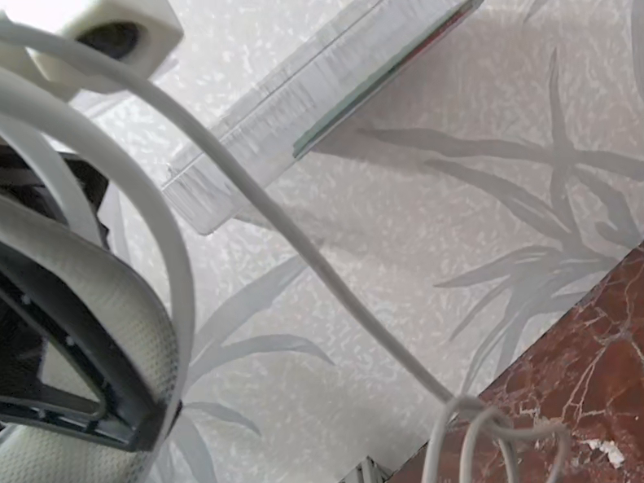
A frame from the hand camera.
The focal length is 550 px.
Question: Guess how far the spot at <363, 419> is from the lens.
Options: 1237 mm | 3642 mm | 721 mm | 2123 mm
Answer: 721 mm

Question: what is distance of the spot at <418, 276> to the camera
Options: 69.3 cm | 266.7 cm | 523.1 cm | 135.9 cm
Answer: 69.3 cm

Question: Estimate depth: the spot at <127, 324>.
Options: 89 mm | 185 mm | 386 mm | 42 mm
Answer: 185 mm

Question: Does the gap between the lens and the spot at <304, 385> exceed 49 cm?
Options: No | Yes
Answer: Yes

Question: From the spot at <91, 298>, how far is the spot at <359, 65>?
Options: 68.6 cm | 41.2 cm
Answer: 41.2 cm

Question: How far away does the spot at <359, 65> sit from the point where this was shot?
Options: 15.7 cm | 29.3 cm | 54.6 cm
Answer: 54.6 cm

